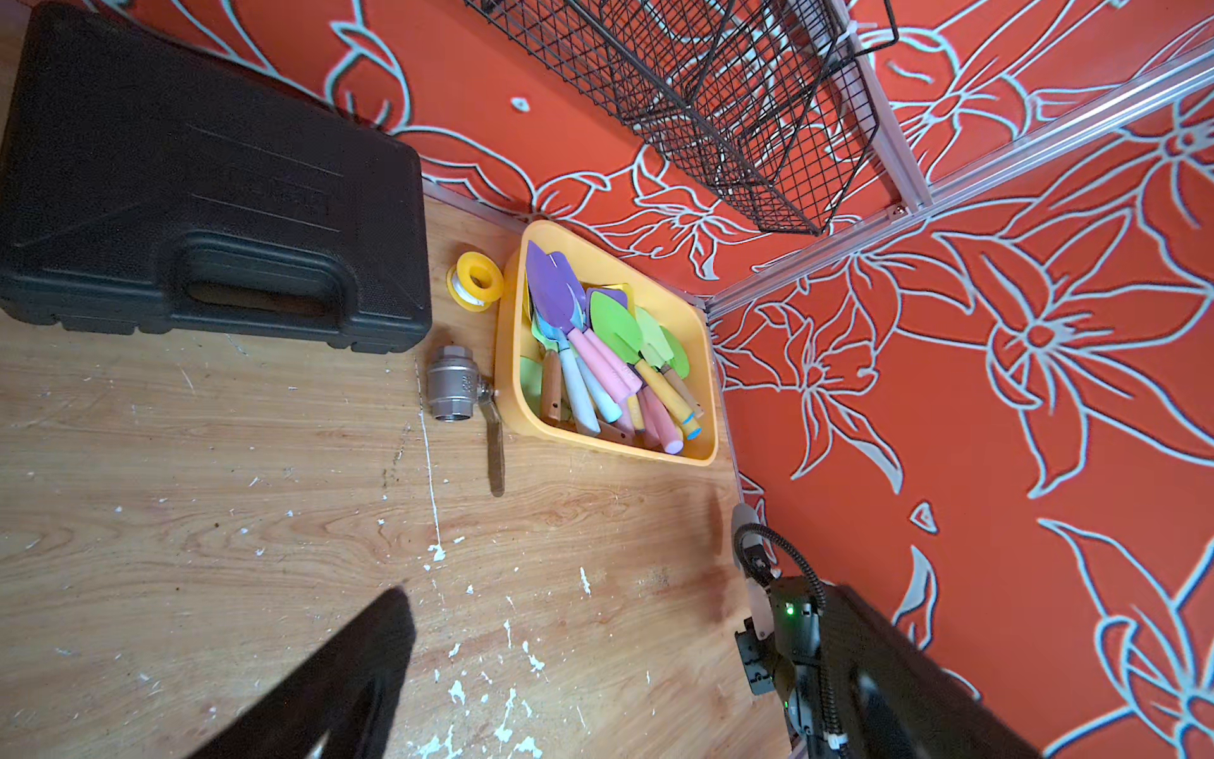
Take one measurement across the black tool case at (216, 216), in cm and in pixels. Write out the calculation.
Actual size ≈ 19.7 cm
Edges: (208, 331), (229, 63)
Size in the image = sqrt((229 - 208)^2 + (331 - 63)^2) = 269 px
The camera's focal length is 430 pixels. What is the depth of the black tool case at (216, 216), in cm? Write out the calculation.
Distance = focal length * actual size / size in the image = 430 * 19.7 / 269 = 31.5 cm
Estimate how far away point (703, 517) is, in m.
0.674
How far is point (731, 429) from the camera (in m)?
0.891
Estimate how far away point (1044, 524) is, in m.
0.552
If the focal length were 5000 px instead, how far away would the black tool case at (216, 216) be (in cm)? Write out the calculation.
Distance = focal length * actual size / size in the image = 5000 * 19.7 / 269 = 366.2 cm
